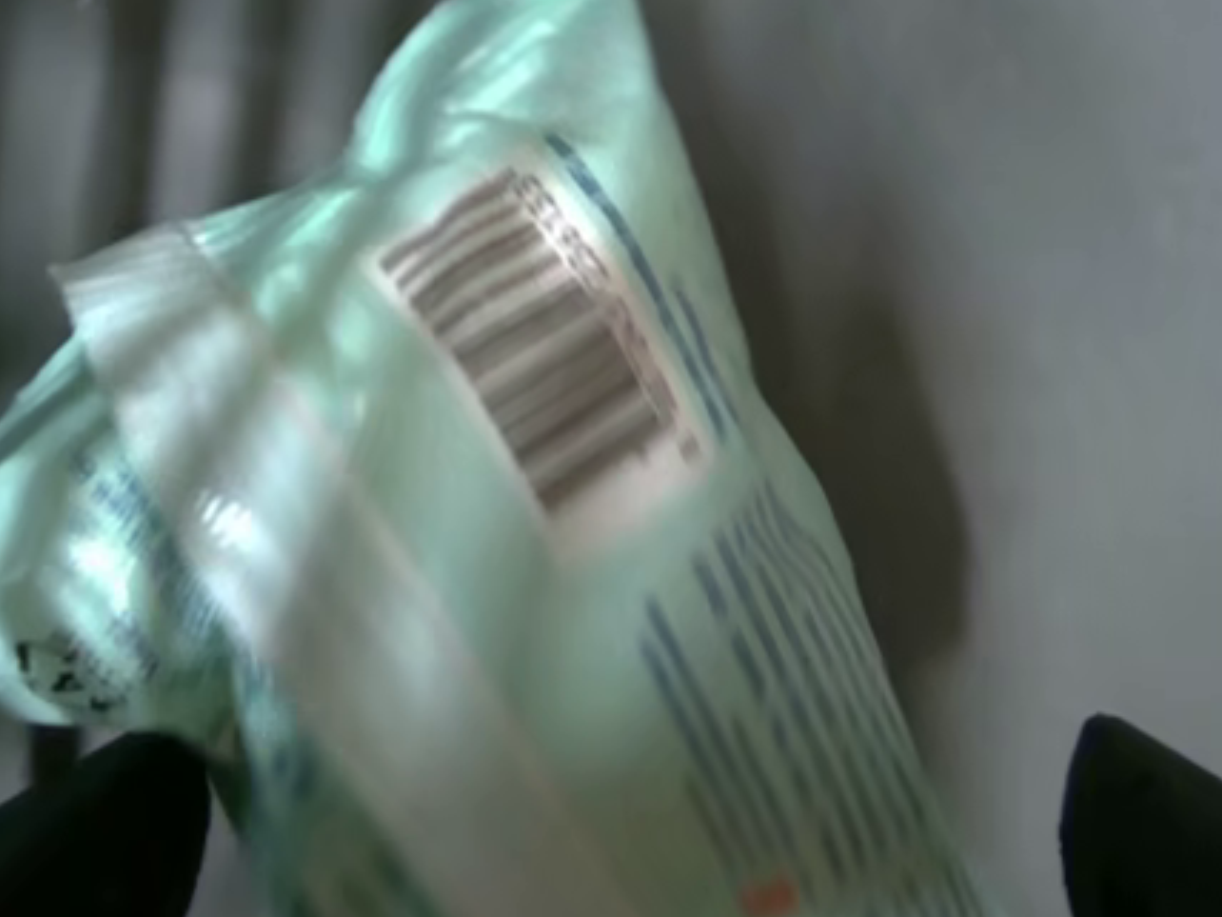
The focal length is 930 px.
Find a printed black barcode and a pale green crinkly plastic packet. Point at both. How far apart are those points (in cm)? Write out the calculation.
Printed black barcode: pixel (492, 272), depth ≈ 8.2 cm
Pale green crinkly plastic packet: pixel (378, 527), depth ≈ 7.8 cm
Gap in the image plane ≈ 2.4 cm
Depth gap = 8.2 − 7.8 = 0.4 cm
Straight-line distance = √(gap in the image plane² + depth gap²) = √(2.4² + 0.4²) = 2.4 cm
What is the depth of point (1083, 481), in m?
0.139
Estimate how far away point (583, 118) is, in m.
0.089
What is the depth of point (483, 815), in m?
0.080
